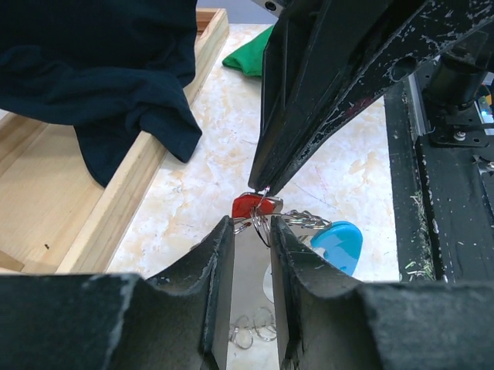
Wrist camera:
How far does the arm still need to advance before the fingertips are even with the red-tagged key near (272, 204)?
approx. 0.011 metres
